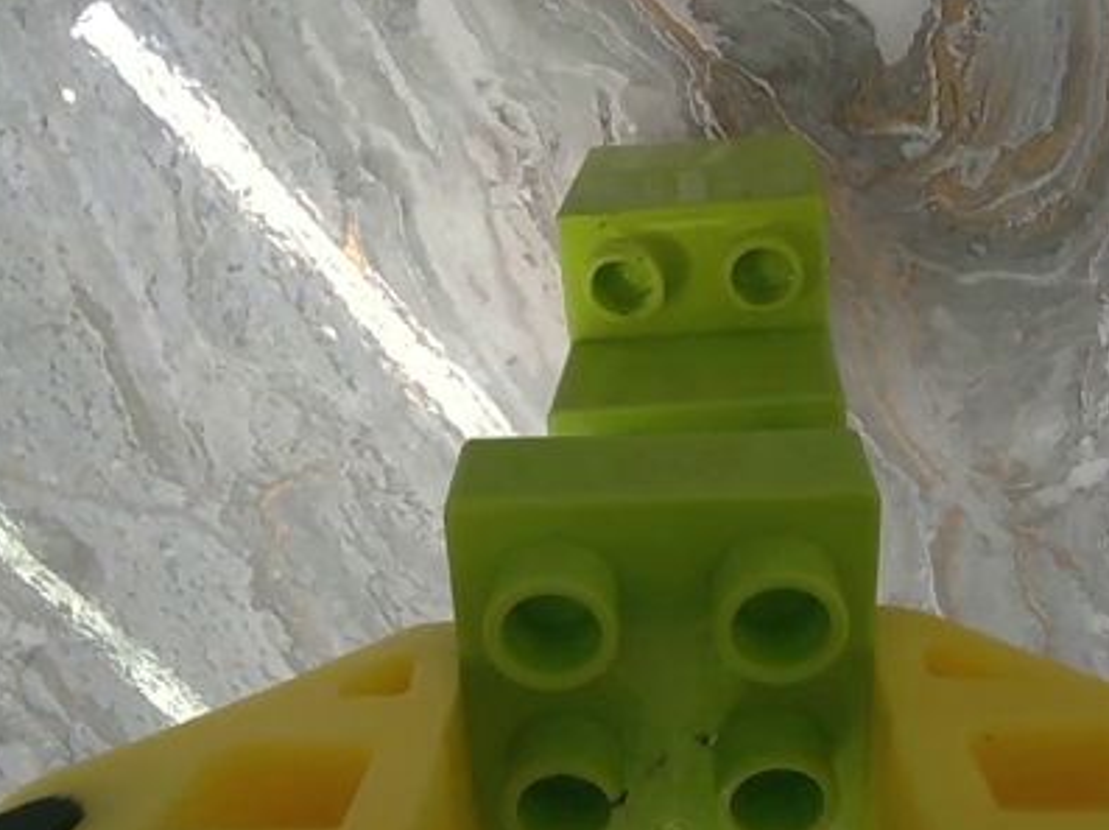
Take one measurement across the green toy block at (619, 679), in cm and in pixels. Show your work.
Real size ≈ 3.0 cm
Edges: (462, 679), (870, 679)
Size in the image = 870 - 462 = 408 px
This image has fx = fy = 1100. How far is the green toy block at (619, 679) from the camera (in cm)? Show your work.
Depth = focal length * real size / size in the image = 1100 * 3.0 / 408 = 8.1 cm
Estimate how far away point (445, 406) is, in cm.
22.2
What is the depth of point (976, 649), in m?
0.081
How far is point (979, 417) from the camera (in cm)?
21.6
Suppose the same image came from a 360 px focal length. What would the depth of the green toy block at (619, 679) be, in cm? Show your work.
Depth = focal length * real size / size in the image = 360 * 3.0 / 408 = 2.6 cm
